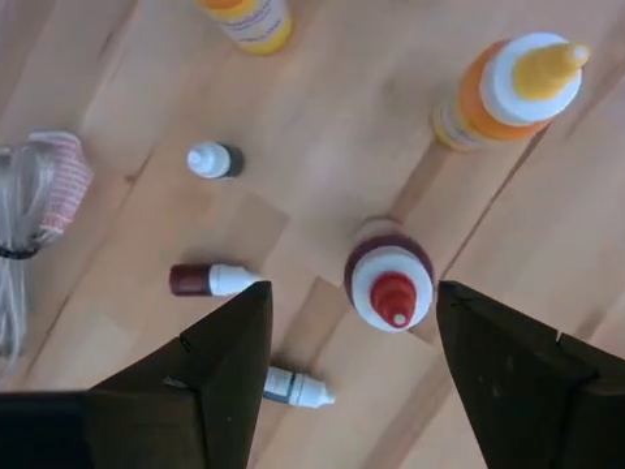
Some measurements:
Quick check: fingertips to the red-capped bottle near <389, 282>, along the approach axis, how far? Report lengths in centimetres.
2.7 cm more.
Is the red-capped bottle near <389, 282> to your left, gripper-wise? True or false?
false
